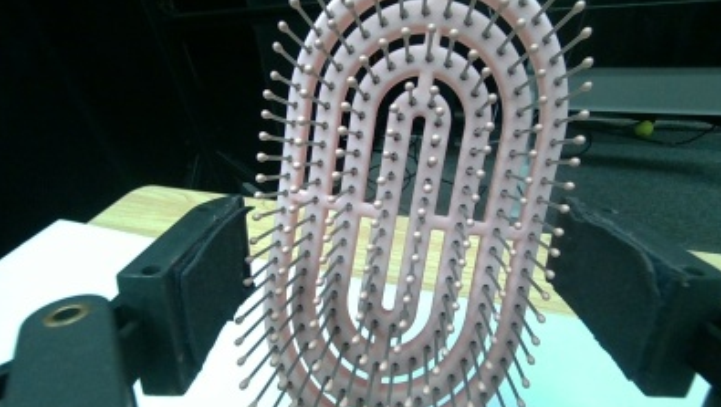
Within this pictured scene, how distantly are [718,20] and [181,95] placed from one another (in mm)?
1544

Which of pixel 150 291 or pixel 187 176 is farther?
pixel 187 176

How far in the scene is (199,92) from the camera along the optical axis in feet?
4.026

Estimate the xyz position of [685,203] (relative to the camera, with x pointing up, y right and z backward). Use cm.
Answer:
(0.0, 108.1, -129.4)

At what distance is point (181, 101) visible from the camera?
1.181 metres

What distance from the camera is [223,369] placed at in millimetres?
242

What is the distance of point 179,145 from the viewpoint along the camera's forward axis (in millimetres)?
1327

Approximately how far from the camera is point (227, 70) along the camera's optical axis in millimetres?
1169

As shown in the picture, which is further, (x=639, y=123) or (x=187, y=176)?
(x=639, y=123)

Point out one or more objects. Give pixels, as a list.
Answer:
- pink oval hairbrush [409,227]

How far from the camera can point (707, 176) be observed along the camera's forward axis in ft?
4.527

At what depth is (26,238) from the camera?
3.204 feet

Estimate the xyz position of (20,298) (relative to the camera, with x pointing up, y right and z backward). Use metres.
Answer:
(-0.078, -0.278, -0.325)

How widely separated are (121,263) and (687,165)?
180.7 centimetres

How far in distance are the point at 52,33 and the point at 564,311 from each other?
1.288 meters

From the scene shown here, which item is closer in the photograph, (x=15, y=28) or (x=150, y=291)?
(x=150, y=291)

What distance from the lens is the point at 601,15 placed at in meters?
1.174

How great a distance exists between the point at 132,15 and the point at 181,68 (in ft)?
0.553
